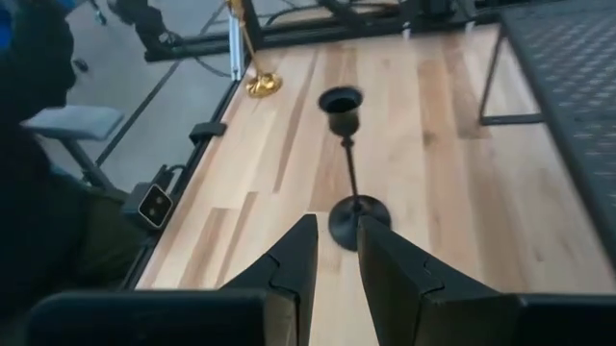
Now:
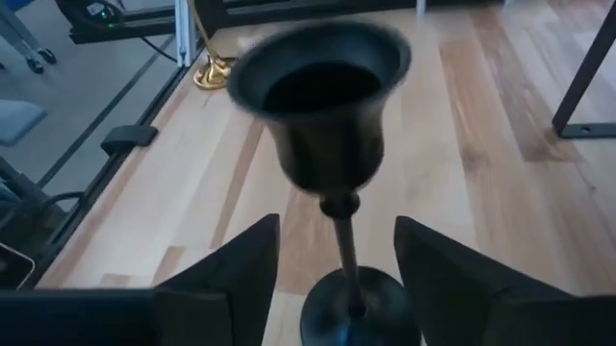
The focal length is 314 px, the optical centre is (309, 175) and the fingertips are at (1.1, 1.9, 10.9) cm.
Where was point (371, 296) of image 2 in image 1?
[365, 203]
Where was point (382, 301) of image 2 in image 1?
[371, 208]
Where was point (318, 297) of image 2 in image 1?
[336, 211]
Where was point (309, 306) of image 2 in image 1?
[333, 214]
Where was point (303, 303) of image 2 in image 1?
[328, 216]
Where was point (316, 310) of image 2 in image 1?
[336, 215]
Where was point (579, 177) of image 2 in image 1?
[487, 147]
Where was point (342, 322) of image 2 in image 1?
[350, 215]
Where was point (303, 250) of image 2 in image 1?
[328, 190]
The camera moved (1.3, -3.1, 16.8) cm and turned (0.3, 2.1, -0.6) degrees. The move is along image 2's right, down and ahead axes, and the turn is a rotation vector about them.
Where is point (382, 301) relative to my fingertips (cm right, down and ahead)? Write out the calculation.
In image 1: (371, 208)
Lens distortion: small
Without the rotation = (371, 208) rotated by (-0.3, -2.1, 0.6) degrees = (359, 210)
Shift in y = 210 - 301 = -91 px
Pixels from centre = 210 - 175 = 35 px
Depth = (focal length * move down - pixels from centre * move ahead) / shift = (314 * (-3.1) - 35 * 16.8) / (-91) = (-973.4 - 588) / (-91) = -1561.4 / (-91) = 17.2 cm
Right of the camera = (x - centre x) * depth / focal length = (382 - 309) * 17.2 / 314 = 4.0 cm
Down from the camera = (y - centre y) * depth / focal length = (301 - 175) * 17.2 / 314 = 6.9 cm
Offset = (right, down, depth) - fingertips = (4.0, 6.9, 17.2) - (1.1, 1.9, 10.9) = (2.9, 5.0, 6.3) cm
Between the fingers? no
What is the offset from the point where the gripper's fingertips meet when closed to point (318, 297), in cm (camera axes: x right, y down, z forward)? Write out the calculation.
In image 1: (336, 211)
Lens distortion: small
Without the rotation = (336, 211) rotated by (-0.3, -2.1, 0.6) degrees = (324, 213)
Shift in y = 213 - 297 = -84 px
Pixels from centre = 213 - 175 = 38 px
Depth = (focal length * move down - pixels from centre * move ahead) / shift = (314 * (-3.1) - 38 * 16.8) / (-84) = (-973.4 - 638.4) / (-84) = -1611.8 / (-84) = 19.2 cm
Right of the camera = (x - centre x) * depth / focal length = (318 - 309) * 19.2 / 314 = 0.6 cm
Down from the camera = (y - centre y) * depth / focal length = (297 - 175) * 19.2 / 314 = 7.5 cm
Offset = (right, down, depth) - fingertips = (0.6, 7.5, 19.2) - (1.1, 1.9, 10.9) = (-0.5, 5.6, 8.3) cm
Between the fingers? no
